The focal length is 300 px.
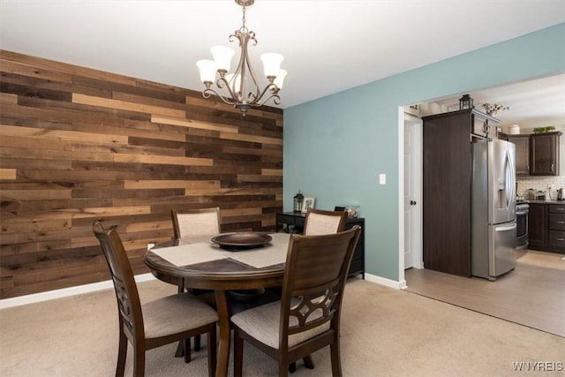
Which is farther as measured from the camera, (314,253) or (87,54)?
(87,54)

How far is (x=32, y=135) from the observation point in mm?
2906

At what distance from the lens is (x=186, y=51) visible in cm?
281

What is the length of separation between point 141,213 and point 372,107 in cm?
299

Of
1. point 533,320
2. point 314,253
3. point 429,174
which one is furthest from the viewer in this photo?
point 429,174

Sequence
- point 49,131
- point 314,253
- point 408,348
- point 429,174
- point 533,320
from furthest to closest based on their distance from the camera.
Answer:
point 429,174
point 49,131
point 533,320
point 408,348
point 314,253

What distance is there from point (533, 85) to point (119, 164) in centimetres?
500

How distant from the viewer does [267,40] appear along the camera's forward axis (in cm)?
257

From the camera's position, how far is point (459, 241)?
383 centimetres

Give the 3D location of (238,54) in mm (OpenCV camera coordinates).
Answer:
(-413, -1268, 2865)

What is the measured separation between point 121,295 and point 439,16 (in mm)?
2754

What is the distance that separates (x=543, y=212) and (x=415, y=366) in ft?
16.0

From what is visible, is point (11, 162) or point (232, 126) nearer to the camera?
point (11, 162)

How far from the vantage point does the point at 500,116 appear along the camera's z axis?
5.41 metres

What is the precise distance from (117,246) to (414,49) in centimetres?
283

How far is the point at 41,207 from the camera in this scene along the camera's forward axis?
2.96 m

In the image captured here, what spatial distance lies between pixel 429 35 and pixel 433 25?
17cm

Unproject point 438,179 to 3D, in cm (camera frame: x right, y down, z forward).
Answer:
(208, -12, 404)

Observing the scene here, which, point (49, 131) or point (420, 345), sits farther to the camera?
point (49, 131)

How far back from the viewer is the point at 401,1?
2037 millimetres

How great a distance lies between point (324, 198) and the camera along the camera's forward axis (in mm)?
4289

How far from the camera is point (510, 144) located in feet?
13.0

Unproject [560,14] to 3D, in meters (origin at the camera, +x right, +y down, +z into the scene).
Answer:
(1.99, -1.25, 2.18)
